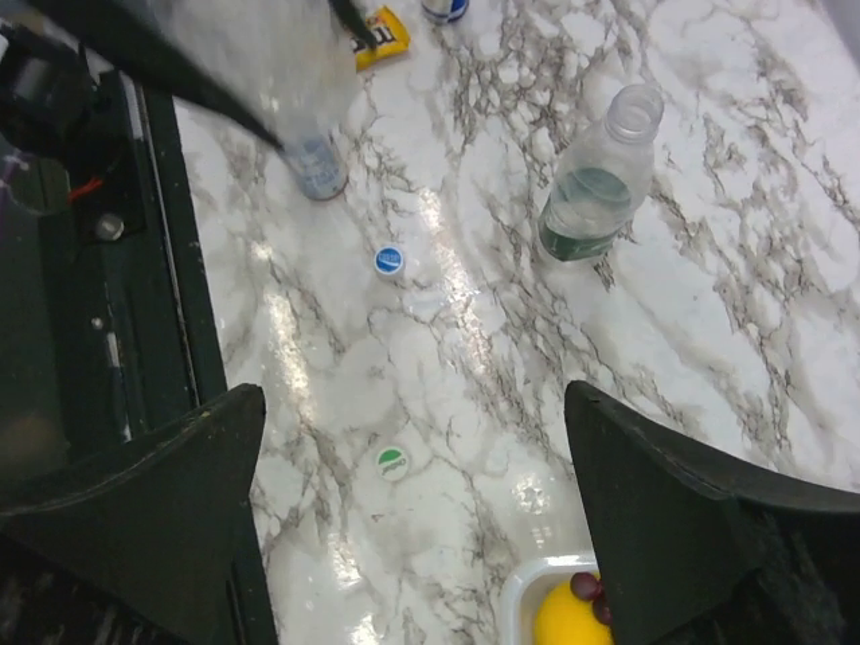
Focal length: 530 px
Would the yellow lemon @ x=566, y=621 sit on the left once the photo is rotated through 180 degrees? yes
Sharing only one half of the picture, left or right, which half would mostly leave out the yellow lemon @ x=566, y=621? left
